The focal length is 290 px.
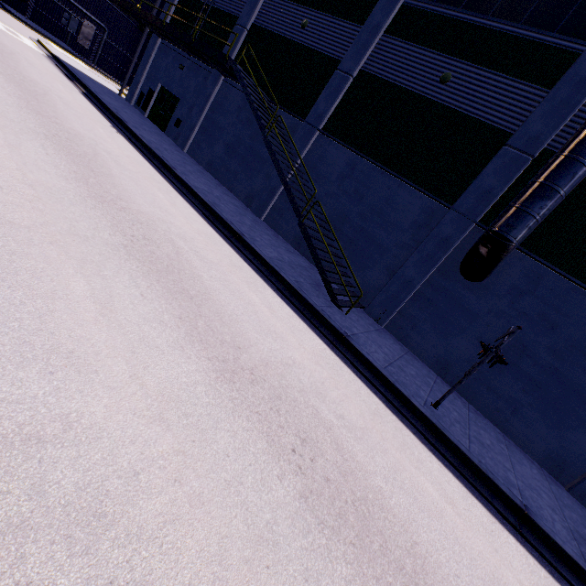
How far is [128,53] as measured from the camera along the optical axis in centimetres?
3466

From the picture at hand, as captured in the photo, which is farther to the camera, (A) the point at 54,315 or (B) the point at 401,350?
(B) the point at 401,350

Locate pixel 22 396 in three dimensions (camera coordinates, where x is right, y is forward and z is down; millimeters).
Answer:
(-2271, 2459, 864)

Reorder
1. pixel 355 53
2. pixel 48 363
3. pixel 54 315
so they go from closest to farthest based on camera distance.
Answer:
pixel 48 363 → pixel 54 315 → pixel 355 53

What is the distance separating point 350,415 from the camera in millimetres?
5348

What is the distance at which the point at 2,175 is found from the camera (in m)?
4.89

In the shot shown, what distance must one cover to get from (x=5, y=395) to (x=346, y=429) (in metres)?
4.35

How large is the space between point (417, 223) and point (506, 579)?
9.93m

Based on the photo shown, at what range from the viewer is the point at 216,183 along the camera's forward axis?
1588cm

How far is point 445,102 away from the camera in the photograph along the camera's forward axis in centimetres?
1102

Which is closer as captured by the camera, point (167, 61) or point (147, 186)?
point (147, 186)

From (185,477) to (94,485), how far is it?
0.74 metres

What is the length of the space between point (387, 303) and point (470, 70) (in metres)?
8.95

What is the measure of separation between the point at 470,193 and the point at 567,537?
9.52 metres

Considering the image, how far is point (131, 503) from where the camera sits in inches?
91.0

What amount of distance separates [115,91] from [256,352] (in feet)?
91.4

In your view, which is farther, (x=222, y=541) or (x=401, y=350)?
(x=401, y=350)

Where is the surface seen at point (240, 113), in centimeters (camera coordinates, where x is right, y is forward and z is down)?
(-293, 1628, -1000)

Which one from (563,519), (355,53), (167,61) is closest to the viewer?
(563,519)

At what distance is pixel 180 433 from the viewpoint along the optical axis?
305 cm

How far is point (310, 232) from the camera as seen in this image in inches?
537

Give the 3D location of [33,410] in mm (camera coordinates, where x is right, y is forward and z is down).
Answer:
(-2144, 2420, 972)

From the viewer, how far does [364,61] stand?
1273cm
